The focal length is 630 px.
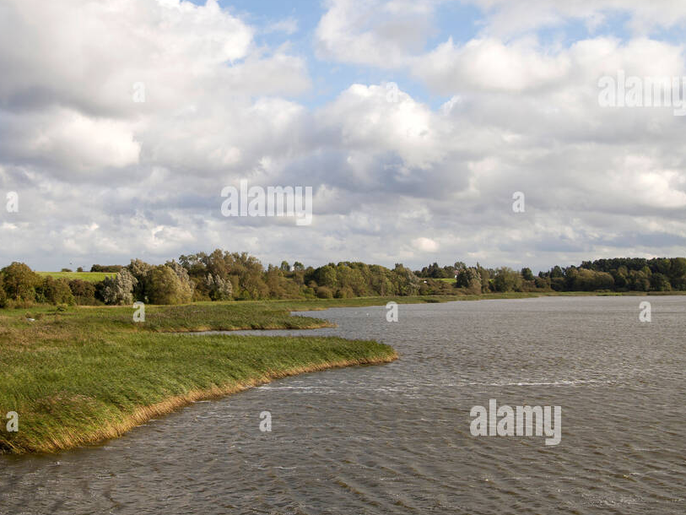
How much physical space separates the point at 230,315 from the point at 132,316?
13.1 metres

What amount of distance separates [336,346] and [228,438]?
22.8m

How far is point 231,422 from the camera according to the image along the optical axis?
24.7 m

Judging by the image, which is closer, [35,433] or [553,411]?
[35,433]

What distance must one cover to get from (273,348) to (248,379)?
8048 millimetres

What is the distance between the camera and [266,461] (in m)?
19.4

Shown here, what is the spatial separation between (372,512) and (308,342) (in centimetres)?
3033

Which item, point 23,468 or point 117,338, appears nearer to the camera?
point 23,468

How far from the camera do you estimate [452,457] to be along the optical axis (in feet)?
67.1

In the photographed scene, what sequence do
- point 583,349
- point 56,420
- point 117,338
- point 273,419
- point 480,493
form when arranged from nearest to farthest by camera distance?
point 480,493, point 56,420, point 273,419, point 117,338, point 583,349

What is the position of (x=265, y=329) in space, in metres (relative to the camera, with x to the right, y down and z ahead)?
(-8.85, 8.16, 70.85)

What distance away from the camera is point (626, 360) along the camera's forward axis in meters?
46.6

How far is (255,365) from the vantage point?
1424 inches

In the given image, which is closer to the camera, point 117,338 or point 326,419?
point 326,419

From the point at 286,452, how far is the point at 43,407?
8.50 m

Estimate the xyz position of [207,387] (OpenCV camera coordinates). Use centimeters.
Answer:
(-669, 637, 3060)

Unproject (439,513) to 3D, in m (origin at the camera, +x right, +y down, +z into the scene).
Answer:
(2.18, 5.96, 15.26)

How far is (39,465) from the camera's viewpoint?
703 inches

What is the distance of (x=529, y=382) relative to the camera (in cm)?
3655

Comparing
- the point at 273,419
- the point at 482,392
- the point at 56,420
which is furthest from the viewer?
the point at 482,392

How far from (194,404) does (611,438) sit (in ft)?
54.8

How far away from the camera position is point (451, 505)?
15.9 metres

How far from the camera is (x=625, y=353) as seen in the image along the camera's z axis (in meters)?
51.3
